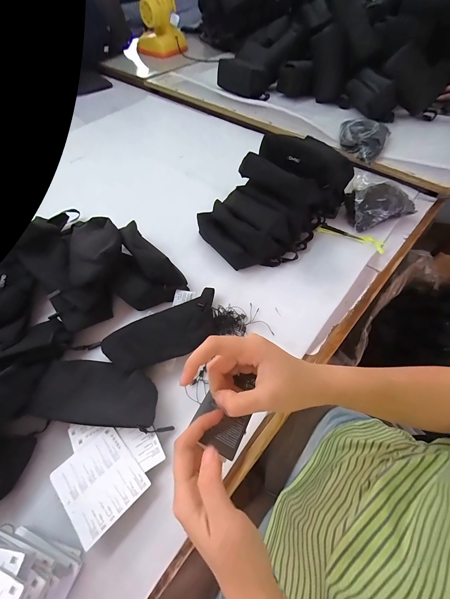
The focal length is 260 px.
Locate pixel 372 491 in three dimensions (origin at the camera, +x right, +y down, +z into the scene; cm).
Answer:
(15.1, 19.8, 26.7)

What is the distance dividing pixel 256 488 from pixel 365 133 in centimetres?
88.9

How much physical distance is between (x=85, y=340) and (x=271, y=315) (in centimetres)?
34.0

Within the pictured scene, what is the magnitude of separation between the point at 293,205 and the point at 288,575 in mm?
562

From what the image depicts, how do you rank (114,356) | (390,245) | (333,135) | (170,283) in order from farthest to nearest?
(333,135)
(390,245)
(170,283)
(114,356)

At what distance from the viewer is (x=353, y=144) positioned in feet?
2.404

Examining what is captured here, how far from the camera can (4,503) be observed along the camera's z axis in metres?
0.331

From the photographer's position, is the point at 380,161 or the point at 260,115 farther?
the point at 260,115

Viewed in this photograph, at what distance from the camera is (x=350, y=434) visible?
388 mm

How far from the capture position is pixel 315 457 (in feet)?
1.283

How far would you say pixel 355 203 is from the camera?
61.0cm

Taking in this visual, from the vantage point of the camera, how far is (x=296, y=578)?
0.281m

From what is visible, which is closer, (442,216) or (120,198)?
(120,198)

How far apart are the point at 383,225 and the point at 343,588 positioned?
25.11 inches

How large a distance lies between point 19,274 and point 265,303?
466 mm

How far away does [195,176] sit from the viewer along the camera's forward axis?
77.8 centimetres

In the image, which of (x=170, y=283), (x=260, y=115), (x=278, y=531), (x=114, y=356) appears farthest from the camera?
(x=260, y=115)

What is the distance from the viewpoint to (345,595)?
215mm

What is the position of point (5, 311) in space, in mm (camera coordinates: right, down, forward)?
(-378, 21, 447)

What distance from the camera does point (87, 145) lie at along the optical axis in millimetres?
983

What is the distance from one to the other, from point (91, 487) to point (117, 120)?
120.2cm

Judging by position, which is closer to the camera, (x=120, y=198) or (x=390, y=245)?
(x=390, y=245)

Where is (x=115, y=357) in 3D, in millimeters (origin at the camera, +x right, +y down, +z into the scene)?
(-176, 94, 417)
